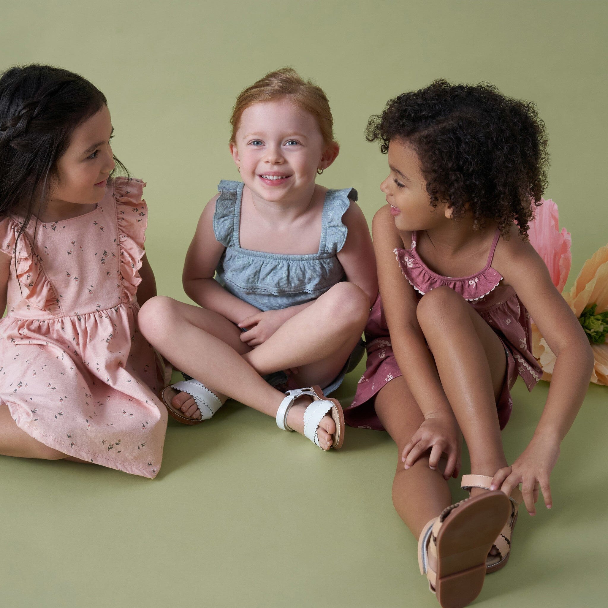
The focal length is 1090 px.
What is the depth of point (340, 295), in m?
1.61
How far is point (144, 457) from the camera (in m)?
1.51
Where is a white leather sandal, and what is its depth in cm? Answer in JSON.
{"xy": [313, 414], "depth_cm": 157.7}
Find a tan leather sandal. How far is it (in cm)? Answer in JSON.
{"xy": [508, 527], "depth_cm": 135.3}
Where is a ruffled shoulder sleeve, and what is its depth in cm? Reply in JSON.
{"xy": [131, 230], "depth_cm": 167.2}
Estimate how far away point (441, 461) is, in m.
1.46
